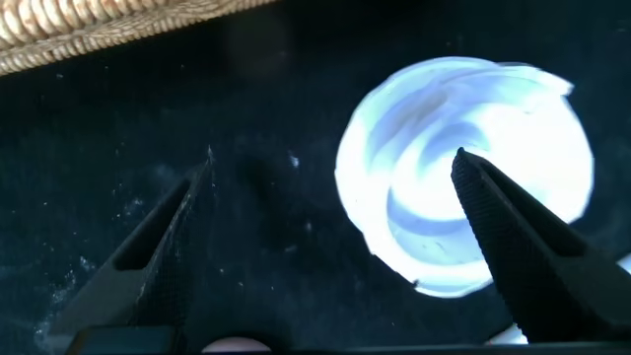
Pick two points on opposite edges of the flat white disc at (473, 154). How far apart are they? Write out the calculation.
Real size ~ 12.5 cm
Opposite edges: (364, 234), (570, 84)
Size in the image = sqrt((570 - 364)**2 + (234 - 84)**2) = 255 px
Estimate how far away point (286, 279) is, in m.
0.180
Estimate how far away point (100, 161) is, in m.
0.146
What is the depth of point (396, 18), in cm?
13.5
